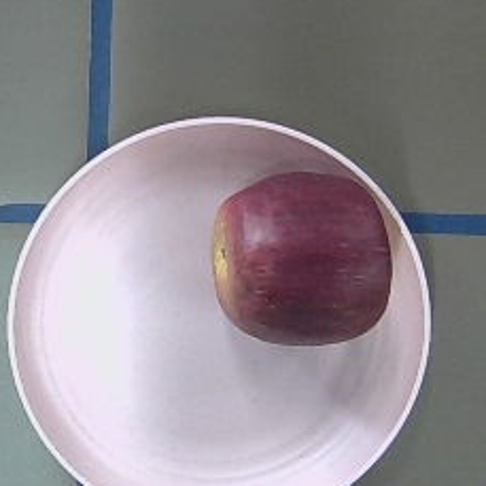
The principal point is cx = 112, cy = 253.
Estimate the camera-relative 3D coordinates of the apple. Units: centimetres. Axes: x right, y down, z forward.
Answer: (7.6, -0.5, 40.6)
